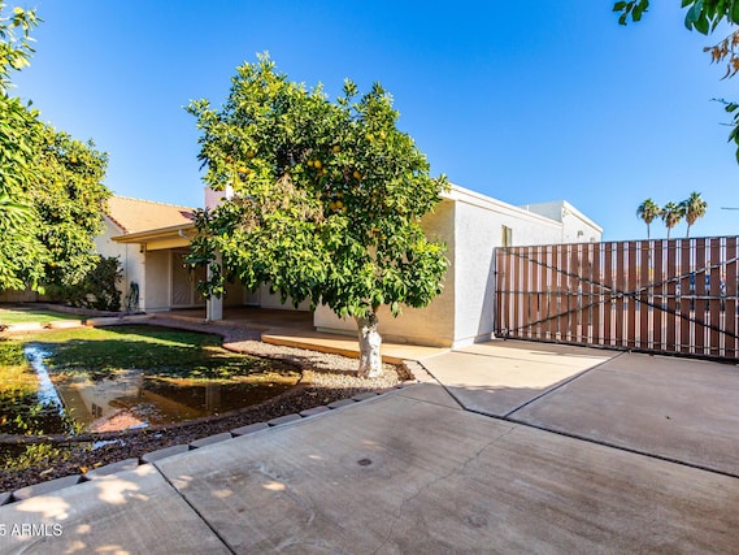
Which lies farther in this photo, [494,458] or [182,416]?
[182,416]

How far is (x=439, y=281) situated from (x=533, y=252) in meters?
3.96

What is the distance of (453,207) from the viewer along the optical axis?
27.1ft

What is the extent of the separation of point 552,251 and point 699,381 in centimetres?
433

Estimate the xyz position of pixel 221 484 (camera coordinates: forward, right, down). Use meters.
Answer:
(2.92, -1.12, 1.58)

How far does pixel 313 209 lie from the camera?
540 cm

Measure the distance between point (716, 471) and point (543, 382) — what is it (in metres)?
2.66

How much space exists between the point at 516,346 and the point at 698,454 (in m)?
5.41

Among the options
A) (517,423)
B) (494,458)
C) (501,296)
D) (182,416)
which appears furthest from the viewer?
(501,296)

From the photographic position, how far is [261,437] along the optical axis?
380 centimetres

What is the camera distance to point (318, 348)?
29.0 ft

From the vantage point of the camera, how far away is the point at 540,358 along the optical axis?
7348 millimetres

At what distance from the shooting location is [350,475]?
301 centimetres

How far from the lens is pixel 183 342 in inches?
418

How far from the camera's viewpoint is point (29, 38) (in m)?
4.36

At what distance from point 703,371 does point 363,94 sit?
7.34 meters

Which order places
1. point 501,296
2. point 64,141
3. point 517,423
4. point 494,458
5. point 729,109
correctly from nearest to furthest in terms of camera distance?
point 729,109 < point 494,458 < point 517,423 < point 501,296 < point 64,141

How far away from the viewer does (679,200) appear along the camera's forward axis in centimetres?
3572

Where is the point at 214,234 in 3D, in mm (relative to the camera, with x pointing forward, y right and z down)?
(5316, -2138, -601)

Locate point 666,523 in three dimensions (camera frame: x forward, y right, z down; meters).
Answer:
(2.32, 1.92, 1.58)

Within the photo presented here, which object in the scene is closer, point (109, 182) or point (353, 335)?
point (353, 335)

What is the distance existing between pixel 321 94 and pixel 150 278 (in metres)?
14.8

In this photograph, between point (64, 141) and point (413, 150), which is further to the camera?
point (64, 141)
